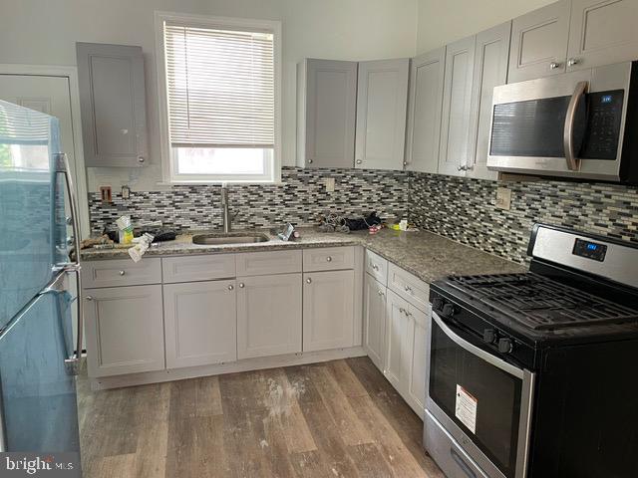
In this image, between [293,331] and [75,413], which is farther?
[293,331]

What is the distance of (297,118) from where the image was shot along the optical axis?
3.68 metres

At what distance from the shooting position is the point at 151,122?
339cm

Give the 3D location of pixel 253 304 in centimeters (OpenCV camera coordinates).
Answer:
(-43, 43, 322)

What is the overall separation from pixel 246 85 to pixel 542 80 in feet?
7.19

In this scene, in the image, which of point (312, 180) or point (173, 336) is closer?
point (173, 336)

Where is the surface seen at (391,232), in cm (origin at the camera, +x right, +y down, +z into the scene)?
(54, -5, 365)

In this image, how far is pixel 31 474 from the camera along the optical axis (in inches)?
59.6

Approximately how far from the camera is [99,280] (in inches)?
115

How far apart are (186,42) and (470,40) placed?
191 cm

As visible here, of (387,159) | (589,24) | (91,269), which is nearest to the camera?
(589,24)

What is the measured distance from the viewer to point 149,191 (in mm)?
3459

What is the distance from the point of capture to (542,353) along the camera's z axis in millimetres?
1625

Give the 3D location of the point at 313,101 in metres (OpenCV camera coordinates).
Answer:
(-0.04, -0.98, 3.45)

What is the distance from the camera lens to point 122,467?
2352 millimetres

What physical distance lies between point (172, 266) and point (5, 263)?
1665 mm

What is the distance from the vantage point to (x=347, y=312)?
343 cm

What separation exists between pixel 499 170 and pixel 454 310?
0.71 m

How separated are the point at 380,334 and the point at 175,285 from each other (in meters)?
1.35

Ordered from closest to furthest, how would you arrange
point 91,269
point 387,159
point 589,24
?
point 589,24 < point 91,269 < point 387,159

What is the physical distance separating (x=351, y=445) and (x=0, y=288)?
73.3 inches

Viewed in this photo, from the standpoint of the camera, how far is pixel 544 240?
7.57 feet
